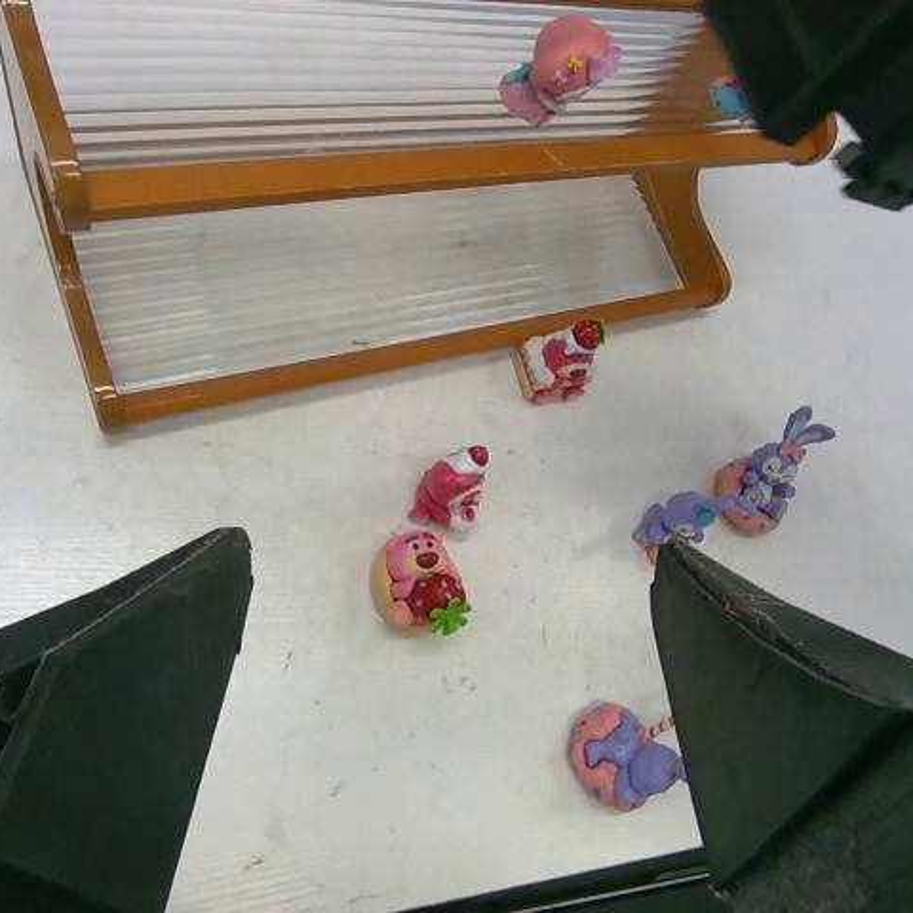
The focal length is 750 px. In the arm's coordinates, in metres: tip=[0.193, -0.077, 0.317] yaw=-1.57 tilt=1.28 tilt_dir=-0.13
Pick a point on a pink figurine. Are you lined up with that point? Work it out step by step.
Pink figurine: pixel (556, 366)
Going straight down, the gripper lands at: (251, 679)
Offset right in the image ≈ 0.176 m
Offset up in the image ≈ 0.214 m
Image right, in the arm's axes = (cos(yaw), sin(yaw)) = (cos(-1.57), sin(-1.57)) = (0.001, -1.000)
Image up, in the arm's axes = (-sin(yaw), cos(yaw)) = (1.000, 0.001)
Move = offset right × image right + offset up × image up = 0.176 × (0.001, -1.000) + 0.214 × (1.000, 0.001) = (0.214, -0.176) m
New position = tip + move = (0.193, -0.077) + (0.214, -0.176) = (0.407, -0.253) m
Length of the move = √(0.214² + (-0.176)²) = 0.277 m
Lined up (within 0.02 m)? 0.277 ≥ 0.02, so no
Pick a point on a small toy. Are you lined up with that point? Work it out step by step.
Small toy: pixel (577, 56)
Going straight down, the gripper lands at: (251, 679)
Offset right in the image ≈ 0.099 m
Offset up in the image ≈ 0.289 m
Image right, in the arm's axes = (cos(yaw), sin(yaw)) = (cos(-1.57), sin(-1.57)) = (0.001, -1.000)
Image up, in the arm's axes = (-sin(yaw), cos(yaw)) = (1.000, 0.001)
Move = offset right × image right + offset up × image up = 0.099 × (0.001, -1.000) + 0.289 × (1.000, 0.001) = (0.289, -0.099) m
New position = tip + move = (0.193, -0.077) + (0.289, -0.099) = (0.482, -0.176) m
Length of the move = √(0.289² + (-0.099)²) = 0.305 m
Lined up (within 0.02 m)? 0.305 ≥ 0.02, so no
